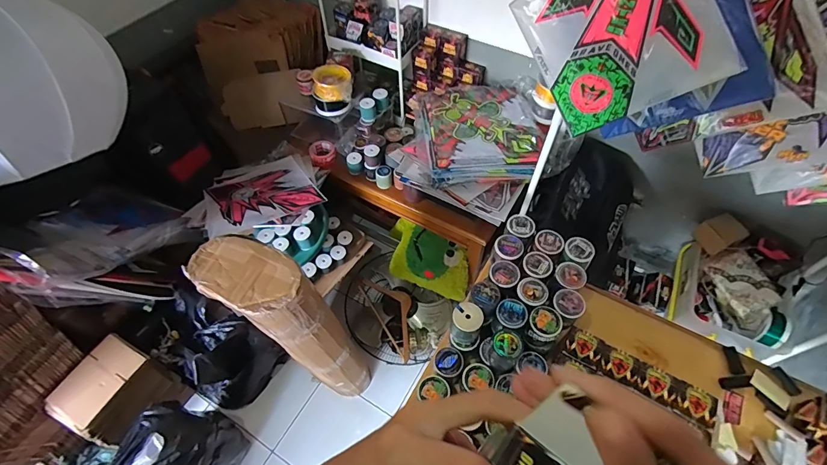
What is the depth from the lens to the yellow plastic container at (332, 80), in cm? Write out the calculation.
Edges: (313, 82), (353, 82)
Real size across the line of sight ~ 14.1 cm
Apparent size = 353 - 313 = 40 px
Focal length ~ 400 px
Depth = focal length * real size / apparent size = 400 * 14.1 / 40 = 141.0 cm
